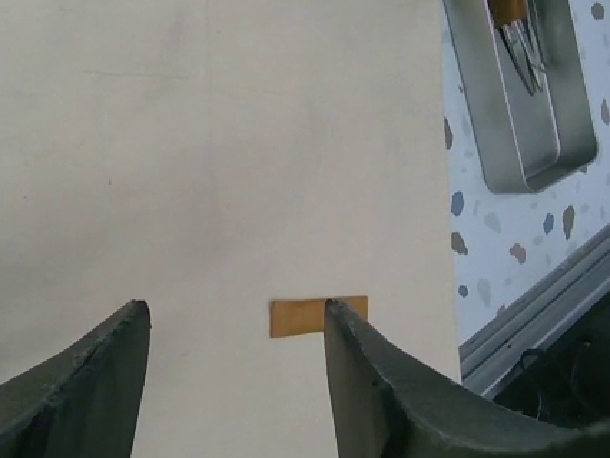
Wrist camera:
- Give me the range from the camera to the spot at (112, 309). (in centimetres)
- 23.6 cm
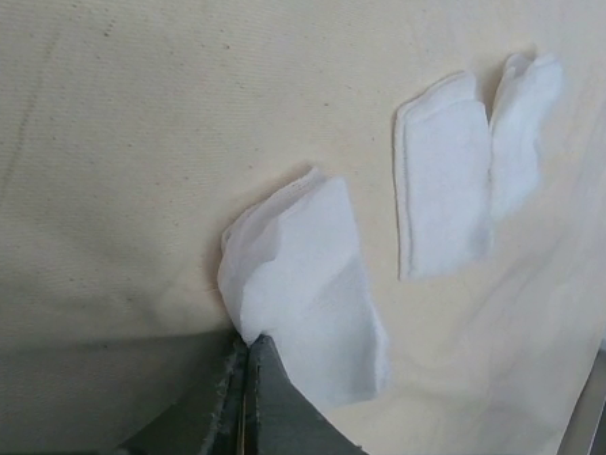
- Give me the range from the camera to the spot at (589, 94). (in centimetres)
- 30.8 cm
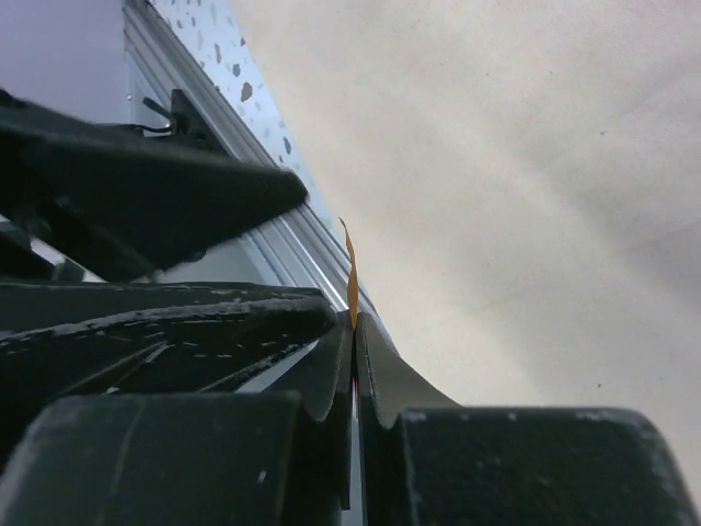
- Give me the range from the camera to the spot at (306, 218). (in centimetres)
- 37.7 cm
